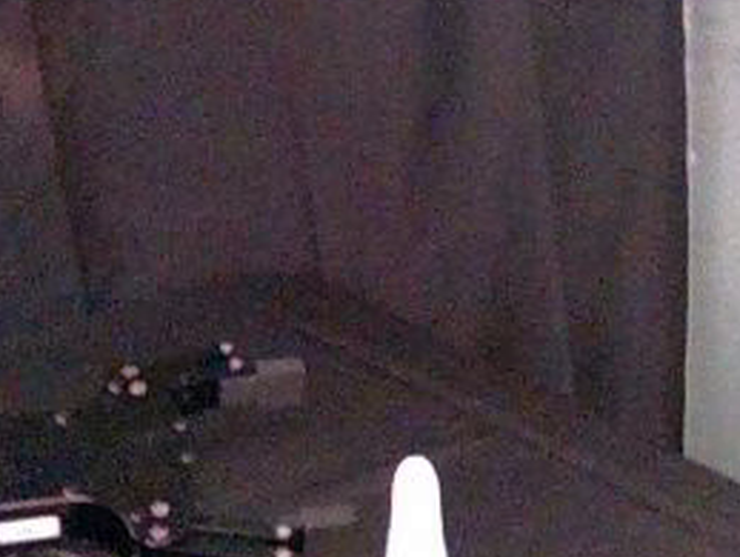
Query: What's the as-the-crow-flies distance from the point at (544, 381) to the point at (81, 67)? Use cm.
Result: about 47.2 centimeters
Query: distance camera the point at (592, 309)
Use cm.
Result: about 95.9 centimeters
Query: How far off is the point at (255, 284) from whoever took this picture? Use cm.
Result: about 90.4 centimeters
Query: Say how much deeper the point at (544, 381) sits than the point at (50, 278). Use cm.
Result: about 14.3 centimeters
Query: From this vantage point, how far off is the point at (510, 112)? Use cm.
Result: about 90.7 centimeters
